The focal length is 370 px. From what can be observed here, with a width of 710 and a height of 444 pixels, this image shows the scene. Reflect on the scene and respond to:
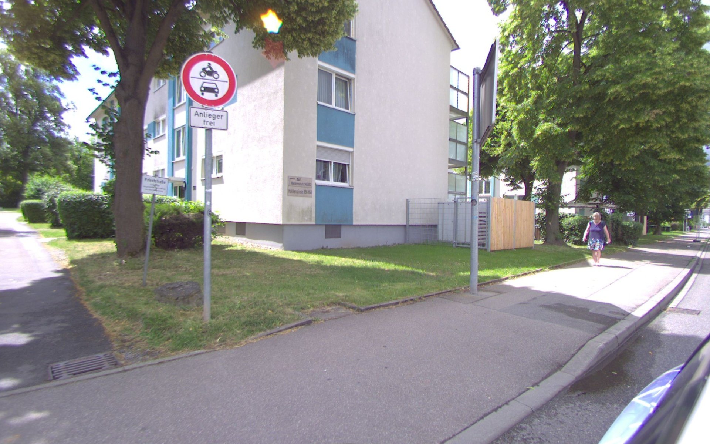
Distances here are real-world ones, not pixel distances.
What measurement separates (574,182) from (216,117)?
36384mm

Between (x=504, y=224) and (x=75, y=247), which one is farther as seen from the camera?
(x=504, y=224)

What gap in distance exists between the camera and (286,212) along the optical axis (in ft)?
38.0

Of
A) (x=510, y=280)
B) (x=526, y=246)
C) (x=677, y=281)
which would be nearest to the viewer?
(x=510, y=280)

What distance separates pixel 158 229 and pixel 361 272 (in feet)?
19.1

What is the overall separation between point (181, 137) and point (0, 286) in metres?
12.6

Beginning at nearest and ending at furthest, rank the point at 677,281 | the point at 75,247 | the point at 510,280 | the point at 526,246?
the point at 510,280 < the point at 677,281 < the point at 75,247 < the point at 526,246

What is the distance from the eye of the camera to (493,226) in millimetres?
13105

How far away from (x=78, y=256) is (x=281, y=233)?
17.3 ft

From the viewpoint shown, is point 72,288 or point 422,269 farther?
point 422,269

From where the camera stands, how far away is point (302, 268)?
831 centimetres

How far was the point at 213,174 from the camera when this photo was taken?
50.7 ft

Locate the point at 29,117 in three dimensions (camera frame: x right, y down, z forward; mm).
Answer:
(-45071, -13596, 51481)

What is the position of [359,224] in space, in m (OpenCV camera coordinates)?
(0.34, 0.23, 13.96)

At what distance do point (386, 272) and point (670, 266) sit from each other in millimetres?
9675

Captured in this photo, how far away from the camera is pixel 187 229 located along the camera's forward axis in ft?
34.7

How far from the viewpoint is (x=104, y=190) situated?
26.4 feet

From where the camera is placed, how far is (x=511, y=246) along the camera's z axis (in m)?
14.2

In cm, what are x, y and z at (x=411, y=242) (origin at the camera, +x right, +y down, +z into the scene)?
(262, 103, 1580)

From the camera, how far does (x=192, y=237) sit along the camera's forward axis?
424 inches

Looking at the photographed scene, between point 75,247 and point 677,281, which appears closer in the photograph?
point 677,281

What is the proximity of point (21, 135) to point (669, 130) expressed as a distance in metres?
66.4

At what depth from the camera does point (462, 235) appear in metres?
15.1
